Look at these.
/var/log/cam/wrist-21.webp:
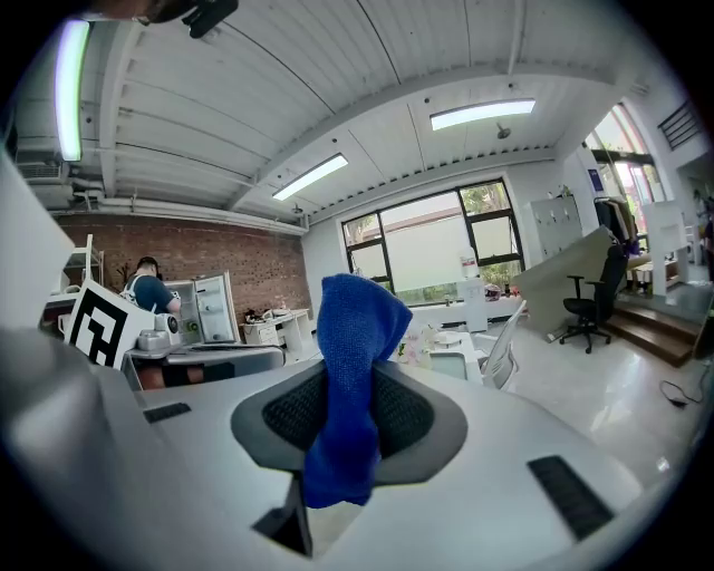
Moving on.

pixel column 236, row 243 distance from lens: 2.7 meters
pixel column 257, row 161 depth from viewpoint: 1.8 meters
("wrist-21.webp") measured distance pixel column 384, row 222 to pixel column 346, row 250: 1.1 meters
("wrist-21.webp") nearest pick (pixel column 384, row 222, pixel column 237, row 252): pixel column 237, row 252
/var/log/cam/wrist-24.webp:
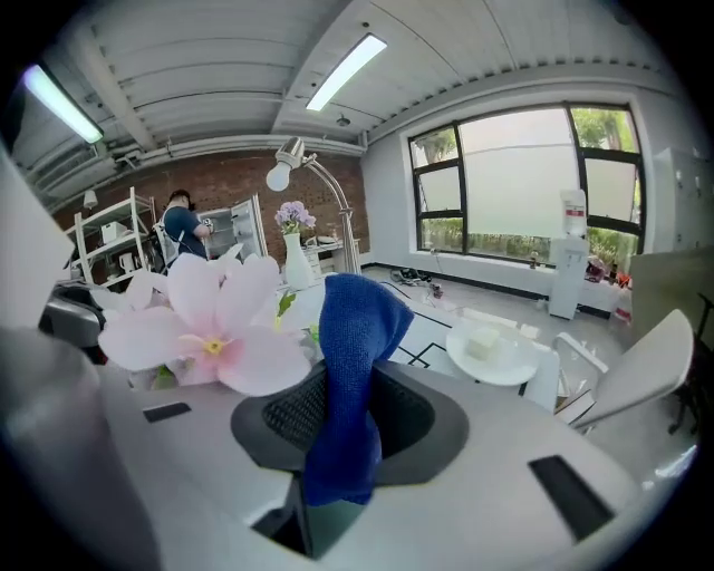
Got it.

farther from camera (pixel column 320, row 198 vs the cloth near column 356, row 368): pixel column 320, row 198
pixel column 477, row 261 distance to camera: 2.2 meters
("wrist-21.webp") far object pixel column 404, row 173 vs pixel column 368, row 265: pixel column 368, row 265
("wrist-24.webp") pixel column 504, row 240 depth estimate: 2.0 meters
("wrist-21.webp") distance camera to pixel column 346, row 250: 4.0 meters
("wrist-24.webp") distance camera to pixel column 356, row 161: 3.3 meters
